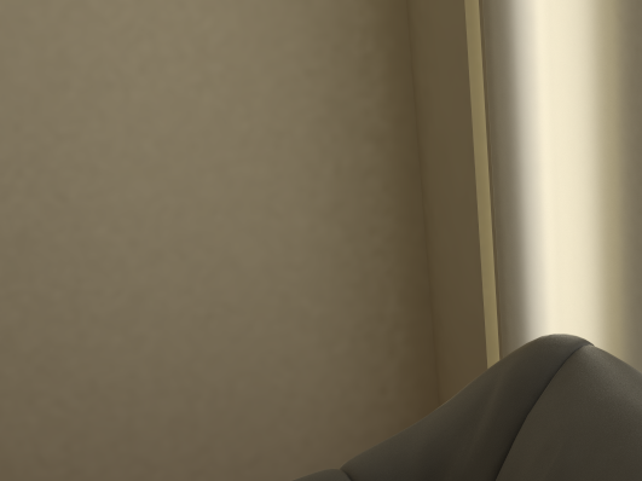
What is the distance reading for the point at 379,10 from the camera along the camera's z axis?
7.94ft

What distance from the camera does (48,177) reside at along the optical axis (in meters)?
2.34

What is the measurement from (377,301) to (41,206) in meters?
0.83

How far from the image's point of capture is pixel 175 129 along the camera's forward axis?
7.81 ft

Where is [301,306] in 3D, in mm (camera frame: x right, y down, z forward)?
(-46, 159, 2593)

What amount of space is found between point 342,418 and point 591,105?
51.7 inches

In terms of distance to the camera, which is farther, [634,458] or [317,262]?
[317,262]

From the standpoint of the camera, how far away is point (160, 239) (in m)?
2.45

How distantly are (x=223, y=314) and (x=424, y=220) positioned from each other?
54 centimetres

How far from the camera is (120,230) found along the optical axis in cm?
242

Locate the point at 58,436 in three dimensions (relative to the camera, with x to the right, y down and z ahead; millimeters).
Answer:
(-610, 457, 2529)

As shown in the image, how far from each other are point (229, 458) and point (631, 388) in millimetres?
1570

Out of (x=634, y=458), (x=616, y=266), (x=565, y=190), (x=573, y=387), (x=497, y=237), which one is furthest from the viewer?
(x=497, y=237)

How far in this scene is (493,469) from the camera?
1.38m

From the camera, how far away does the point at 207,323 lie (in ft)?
8.34

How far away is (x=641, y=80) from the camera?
4.88ft

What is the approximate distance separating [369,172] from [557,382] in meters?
1.23

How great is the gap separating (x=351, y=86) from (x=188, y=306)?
0.64 metres

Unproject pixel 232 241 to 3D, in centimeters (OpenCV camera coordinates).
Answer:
(-20, 0, 250)

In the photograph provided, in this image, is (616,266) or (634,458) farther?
(616,266)

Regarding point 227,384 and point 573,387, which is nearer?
point 573,387

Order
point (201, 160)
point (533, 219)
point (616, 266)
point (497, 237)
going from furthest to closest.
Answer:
1. point (201, 160)
2. point (497, 237)
3. point (533, 219)
4. point (616, 266)

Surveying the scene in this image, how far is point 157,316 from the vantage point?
2.50m
